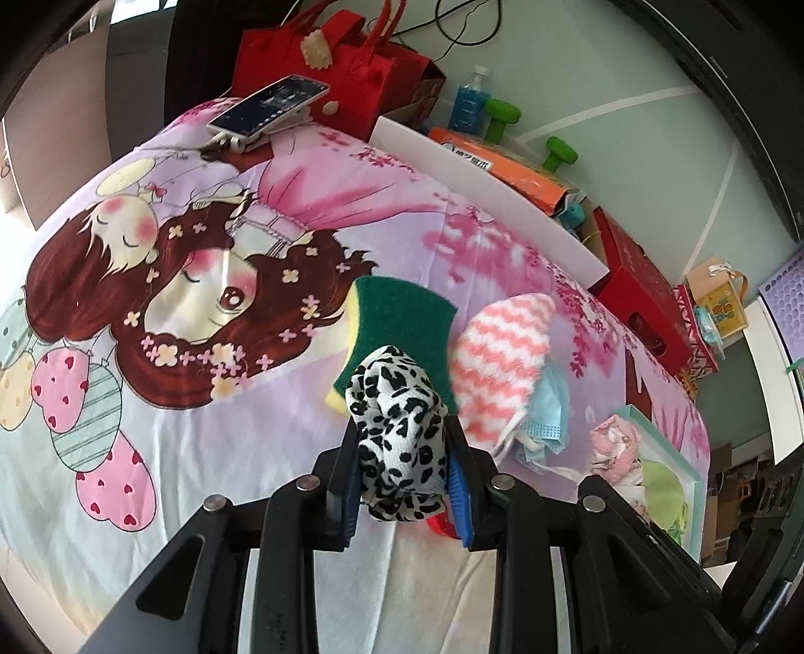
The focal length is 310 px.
**Question:** Seen by the camera, which item is not farther left, the leopard-print scrunchie or the phone? Answer in JSON.
**Answer:** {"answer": "the leopard-print scrunchie"}

**Question:** If the arm must stay on the far side of the phone from the green sponge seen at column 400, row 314, which side of the phone should it be on, right or left? Answer in JSON.
**Answer:** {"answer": "left"}

**Question:** Using top-left origin pixel coordinates, which of the leopard-print scrunchie or the phone has the maximum vertical coordinate? Answer in JSON.
**Answer:** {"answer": "the leopard-print scrunchie"}

**Question:** In a depth map where nearer surfaces are rendered brighter, which of the leopard-print scrunchie or the phone would appear brighter? Answer in JSON.
**Answer:** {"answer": "the leopard-print scrunchie"}

**Question:** A rope from the camera is just long enough to reach the leopard-print scrunchie. Would it reach the green sponge too? Answer in JSON.
**Answer:** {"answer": "no"}

